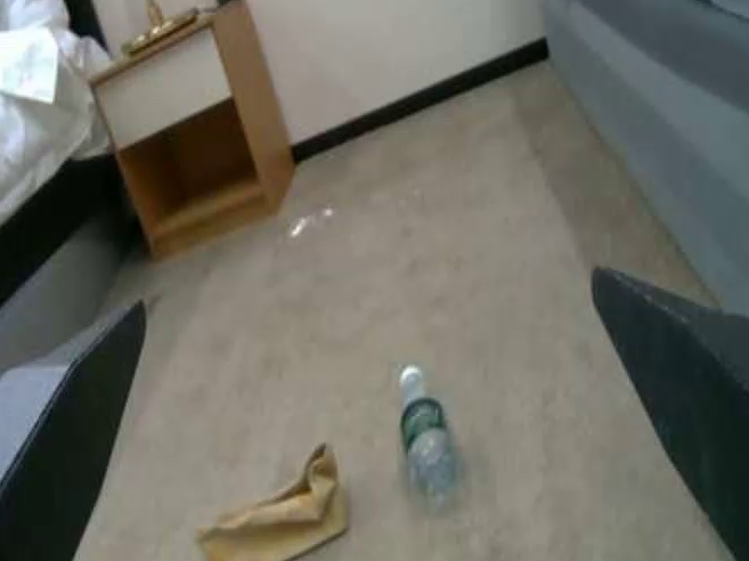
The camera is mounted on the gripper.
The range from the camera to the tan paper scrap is 66.0 cm.
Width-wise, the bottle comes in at 5.8 cm.
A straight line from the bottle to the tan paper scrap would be 19.5 cm long.
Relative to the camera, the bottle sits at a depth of 63.2 cm.
